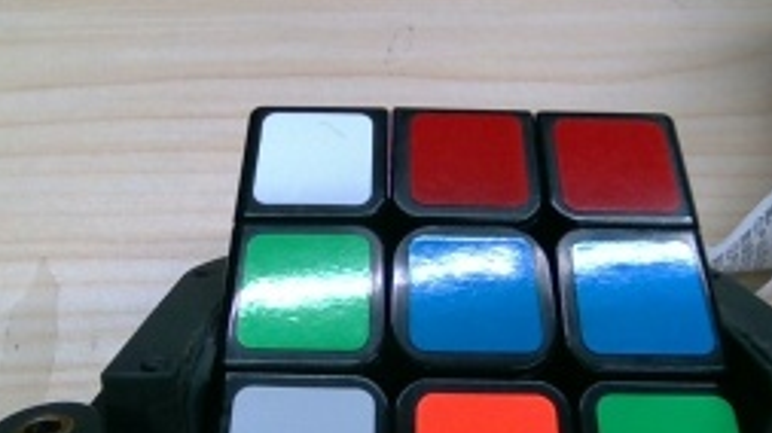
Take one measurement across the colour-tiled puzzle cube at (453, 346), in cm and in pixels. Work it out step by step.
Physical span ≈ 5.2 cm
Opposite edges: (223, 343), (721, 350)
Span in pixels = √((721 - 223)² + (350 - 343)²) = 498 px
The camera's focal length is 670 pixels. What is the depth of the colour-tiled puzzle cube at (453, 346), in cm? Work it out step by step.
Distance from the camera = focal length × physical span / span in pixels = 670 × 5.2 / 498 = 7.0 cm
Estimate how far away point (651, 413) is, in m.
0.065
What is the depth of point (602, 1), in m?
0.192
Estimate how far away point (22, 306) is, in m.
0.135
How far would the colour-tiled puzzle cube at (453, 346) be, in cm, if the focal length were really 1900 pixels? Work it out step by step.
Distance from the camera = focal length × physical span / span in pixels = 1900 × 5.2 / 498 = 19.8 cm
